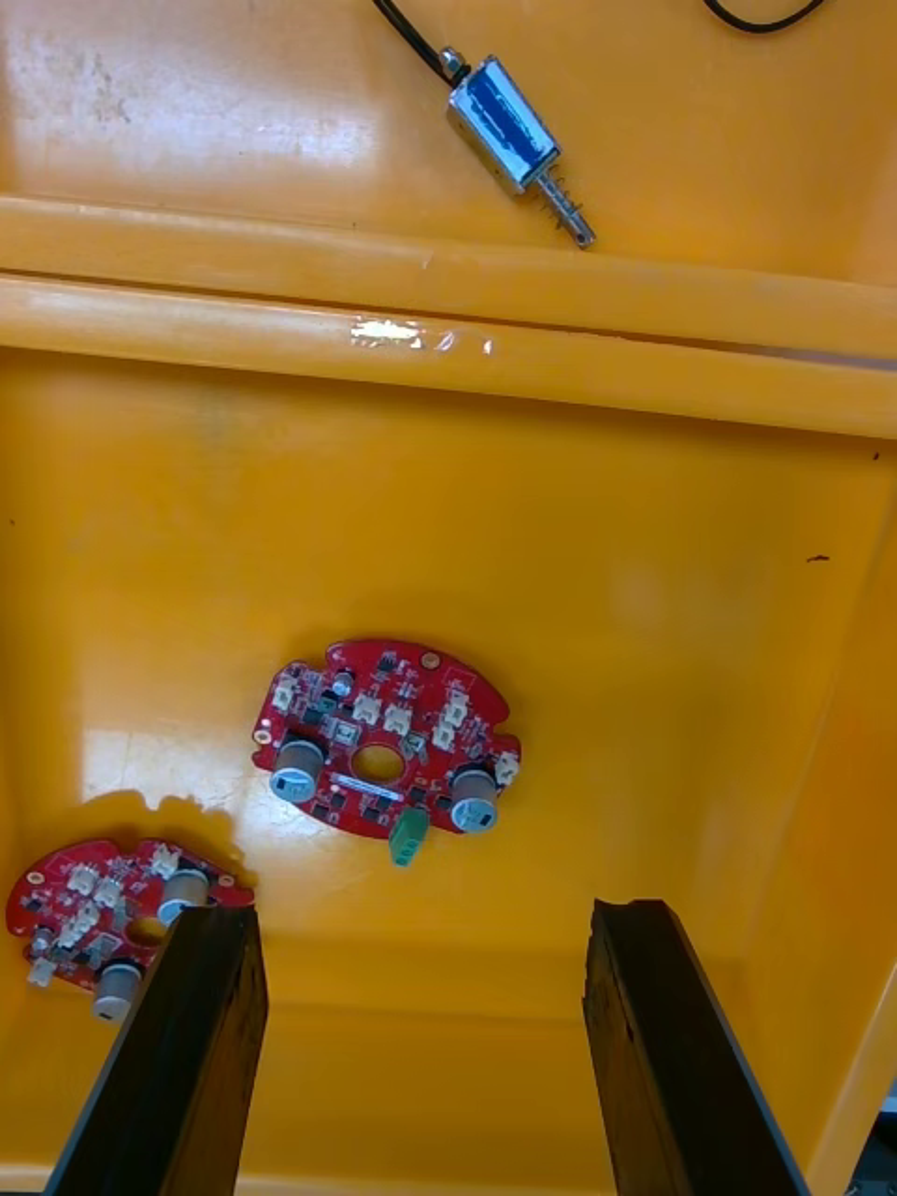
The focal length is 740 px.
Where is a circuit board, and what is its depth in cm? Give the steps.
Location: (385, 735)
Endpoints: (274, 680), (497, 798)
Size in the image = sqrt((497 - 274)^2 + (798 - 680)^2) = 252 px
True size: about 8.6 cm
Distance = focal length * true size / size in the image = 740 * 8.6 / 252 = 25.3 cm
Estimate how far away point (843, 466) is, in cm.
23.4
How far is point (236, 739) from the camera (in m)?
0.266
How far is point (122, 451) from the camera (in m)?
0.229
